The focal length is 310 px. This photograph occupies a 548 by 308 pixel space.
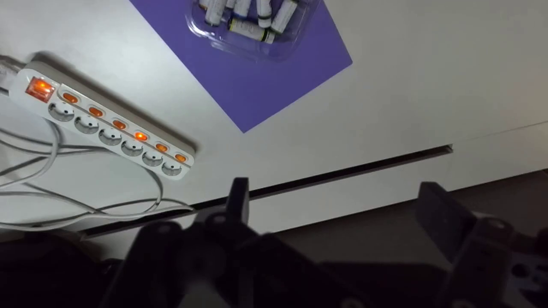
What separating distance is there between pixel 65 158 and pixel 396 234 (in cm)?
78.4

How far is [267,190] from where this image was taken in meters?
0.778

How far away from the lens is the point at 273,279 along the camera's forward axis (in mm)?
82

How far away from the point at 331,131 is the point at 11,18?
58.4 centimetres

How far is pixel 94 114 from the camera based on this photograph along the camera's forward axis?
544 millimetres

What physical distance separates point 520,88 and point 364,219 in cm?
47.6

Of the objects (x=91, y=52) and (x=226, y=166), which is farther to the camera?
(x=226, y=166)

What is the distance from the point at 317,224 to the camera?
0.869 metres

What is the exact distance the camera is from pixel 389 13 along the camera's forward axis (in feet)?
1.837

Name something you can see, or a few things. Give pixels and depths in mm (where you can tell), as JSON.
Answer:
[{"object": "cable", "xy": [55, 149]}, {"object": "purple sheet", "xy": [248, 102], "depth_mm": 616}]

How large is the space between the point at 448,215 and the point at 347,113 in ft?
1.831

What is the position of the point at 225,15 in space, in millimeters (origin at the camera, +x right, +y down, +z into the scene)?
(-80, -225, 504)

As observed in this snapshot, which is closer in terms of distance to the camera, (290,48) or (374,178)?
(290,48)

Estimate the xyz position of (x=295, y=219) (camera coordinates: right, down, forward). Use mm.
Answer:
(52, 171, 843)

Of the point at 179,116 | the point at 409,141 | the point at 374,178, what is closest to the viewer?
the point at 179,116

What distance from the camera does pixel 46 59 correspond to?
1.689 feet

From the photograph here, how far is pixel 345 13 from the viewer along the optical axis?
546 mm

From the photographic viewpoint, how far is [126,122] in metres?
0.564
